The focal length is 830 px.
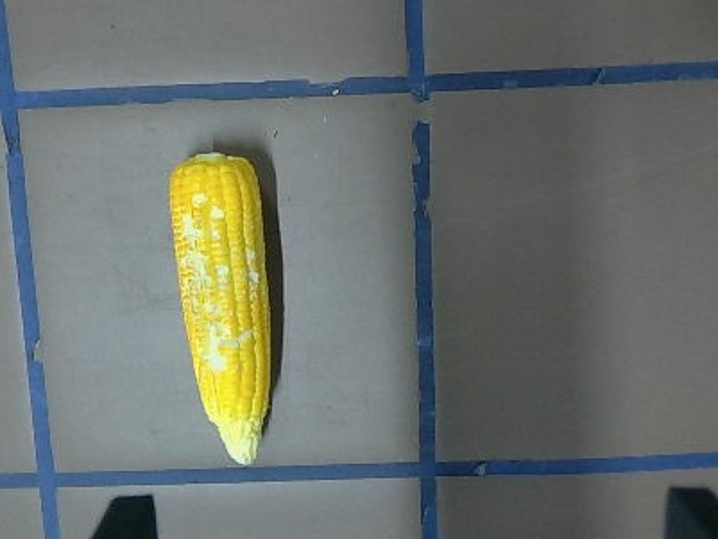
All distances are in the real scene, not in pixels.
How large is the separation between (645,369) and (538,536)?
4.99 inches

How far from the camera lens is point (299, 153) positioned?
0.483 meters

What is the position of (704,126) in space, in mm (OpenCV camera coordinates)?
(199, -83, 480)

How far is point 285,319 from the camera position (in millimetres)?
508

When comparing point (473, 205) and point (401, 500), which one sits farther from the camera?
point (401, 500)

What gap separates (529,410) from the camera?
0.522 metres

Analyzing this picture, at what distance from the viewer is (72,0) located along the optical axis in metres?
0.460

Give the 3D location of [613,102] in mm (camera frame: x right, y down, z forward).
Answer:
(146, -96, 476)

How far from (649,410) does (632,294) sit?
0.075 m

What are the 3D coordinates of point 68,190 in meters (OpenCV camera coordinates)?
(-0.172, -0.047, 0.487)

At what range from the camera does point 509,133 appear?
18.89 inches

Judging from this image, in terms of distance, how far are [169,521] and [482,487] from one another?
200 millimetres

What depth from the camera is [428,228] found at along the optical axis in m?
0.494

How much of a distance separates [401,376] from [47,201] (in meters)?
0.238

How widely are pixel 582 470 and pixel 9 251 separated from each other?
0.377 m

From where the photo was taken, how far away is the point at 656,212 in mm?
492

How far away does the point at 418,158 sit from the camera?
48.3 centimetres

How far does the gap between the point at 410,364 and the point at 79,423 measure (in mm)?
210

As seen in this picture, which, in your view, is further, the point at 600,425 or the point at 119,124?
the point at 600,425

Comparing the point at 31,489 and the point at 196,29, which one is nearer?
the point at 196,29

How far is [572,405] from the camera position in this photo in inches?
20.50
